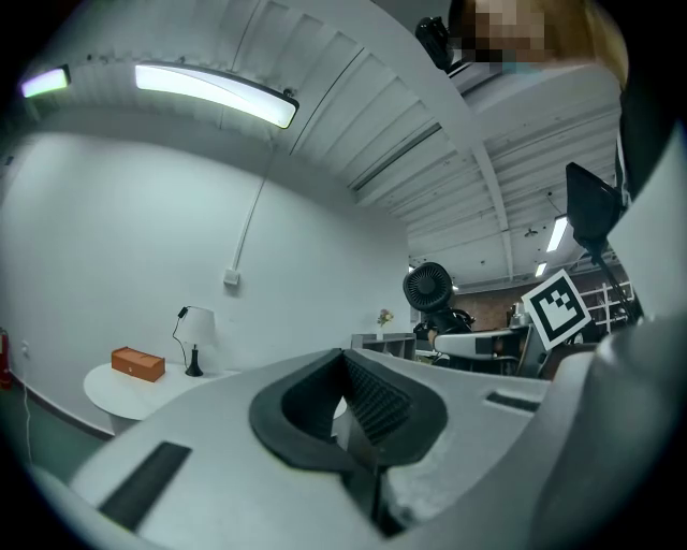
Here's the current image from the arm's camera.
How much distance separates the camera from the surface at column 319, row 154? Roughly is fine.
=> 1.3 m
What's nearer the camera in this picture, the surface at column 468, row 244 or the surface at column 324, row 186?
=> the surface at column 324, row 186
Can you tell how far the surface at column 216, row 329 is from the camera? Roughly is fine.
=> 0.8 m
The surface at column 263, row 287 and the surface at column 329, row 258: distance? Roughly is fine.
=> 0.6 m
Please identify which of the surface at column 329, row 258 and the surface at column 263, row 287 is nearest the camera.
=> the surface at column 263, row 287
the depth at the surface at column 250, row 172? Roughly is fine.
=> 1.1 m
